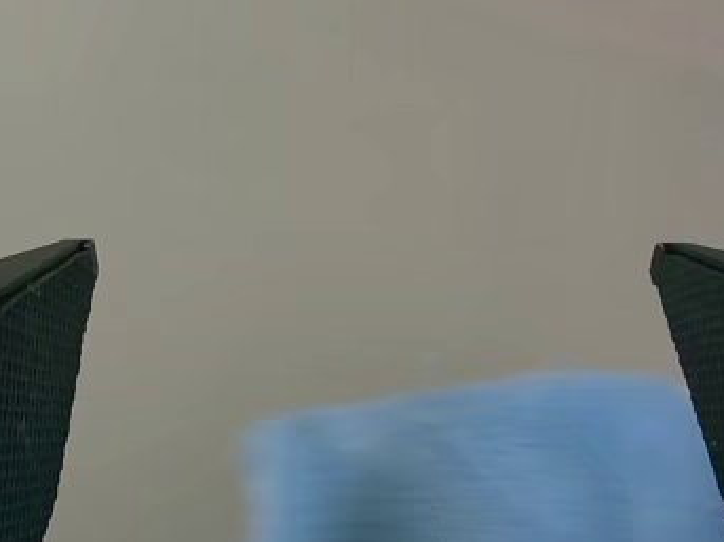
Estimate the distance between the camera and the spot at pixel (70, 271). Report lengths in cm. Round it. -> 9 centimeters
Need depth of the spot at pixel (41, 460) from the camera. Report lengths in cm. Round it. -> 8 centimeters
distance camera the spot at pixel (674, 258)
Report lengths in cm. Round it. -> 10 centimeters
